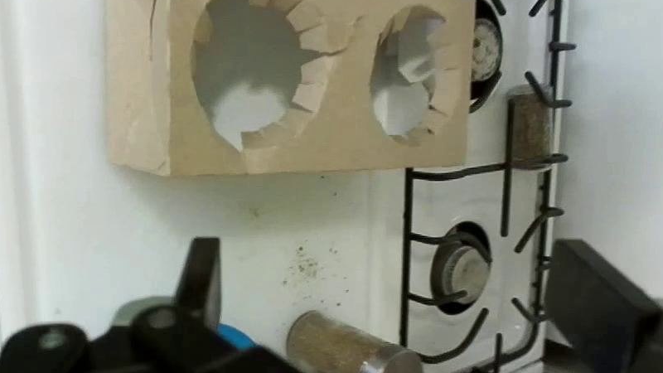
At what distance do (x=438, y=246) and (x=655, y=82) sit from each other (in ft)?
0.927

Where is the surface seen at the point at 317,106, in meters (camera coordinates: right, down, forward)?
(-0.008, -0.042, 0.320)

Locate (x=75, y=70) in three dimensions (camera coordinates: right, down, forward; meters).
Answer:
(-0.133, -0.061, 0.306)

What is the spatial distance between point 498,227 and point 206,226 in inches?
14.63

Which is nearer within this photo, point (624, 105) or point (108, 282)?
point (108, 282)

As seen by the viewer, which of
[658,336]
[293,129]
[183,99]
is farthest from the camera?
[293,129]

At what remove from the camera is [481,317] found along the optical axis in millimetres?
635

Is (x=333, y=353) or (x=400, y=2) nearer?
(x=400, y=2)

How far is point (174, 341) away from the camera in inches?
4.15

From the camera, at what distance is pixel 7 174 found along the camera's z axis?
0.291 metres

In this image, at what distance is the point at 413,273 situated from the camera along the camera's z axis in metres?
0.575

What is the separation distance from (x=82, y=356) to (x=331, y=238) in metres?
0.343

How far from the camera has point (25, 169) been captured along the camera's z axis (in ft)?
0.972

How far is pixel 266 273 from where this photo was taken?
0.405m

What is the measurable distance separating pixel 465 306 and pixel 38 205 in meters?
0.443

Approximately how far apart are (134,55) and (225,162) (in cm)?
6.9

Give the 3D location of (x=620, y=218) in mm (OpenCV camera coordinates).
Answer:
(309, 35, 694)

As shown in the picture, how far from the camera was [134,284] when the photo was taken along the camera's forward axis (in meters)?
0.342

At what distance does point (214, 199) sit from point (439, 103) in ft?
0.507

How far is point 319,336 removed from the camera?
0.408m

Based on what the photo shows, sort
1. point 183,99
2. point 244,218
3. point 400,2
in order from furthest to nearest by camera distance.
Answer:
point 244,218 > point 400,2 > point 183,99

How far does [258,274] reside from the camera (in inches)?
15.77
